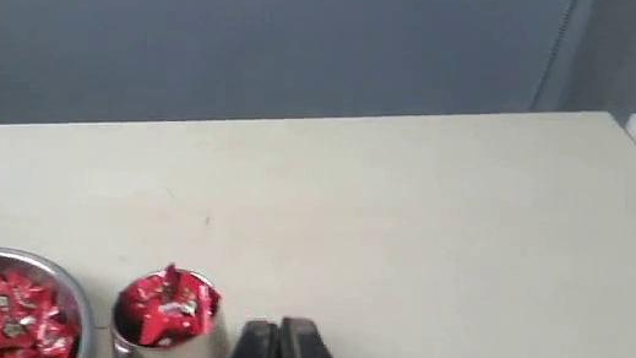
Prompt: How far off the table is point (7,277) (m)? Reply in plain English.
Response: Its height is 0.021 metres.

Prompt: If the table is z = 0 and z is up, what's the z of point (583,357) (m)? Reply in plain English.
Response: Its height is 0.000 metres.

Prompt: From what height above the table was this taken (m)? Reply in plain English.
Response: The camera is at 0.364 metres.

